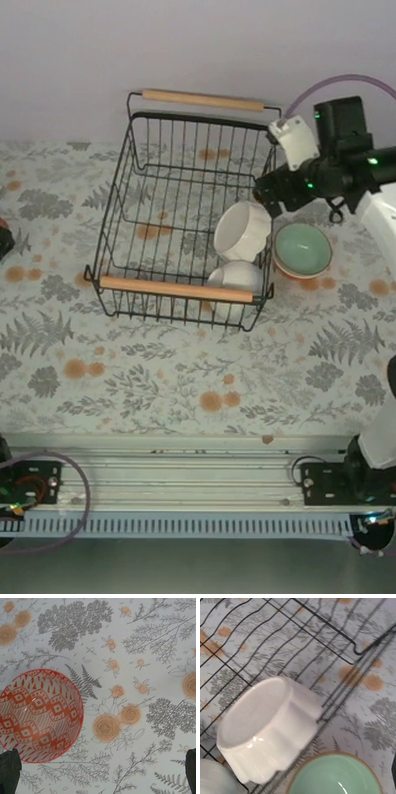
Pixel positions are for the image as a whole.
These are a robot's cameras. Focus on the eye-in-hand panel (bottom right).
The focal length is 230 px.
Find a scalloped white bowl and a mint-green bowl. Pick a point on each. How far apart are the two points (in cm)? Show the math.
Scalloped white bowl: at (268, 727), depth ≈ 22.6 cm
Mint-green bowl: at (335, 786), depth ≈ 31.3 cm
Gap across the image ≈ 12.9 cm
Depth gap = 31.3 − 22.6 = 8.7 cm
Total distance = √(gap across the image² + depth gap²) = √(12.9² + 8.7²) = 15.6 cm
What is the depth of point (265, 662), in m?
0.40
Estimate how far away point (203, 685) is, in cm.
37.8
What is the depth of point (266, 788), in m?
0.34
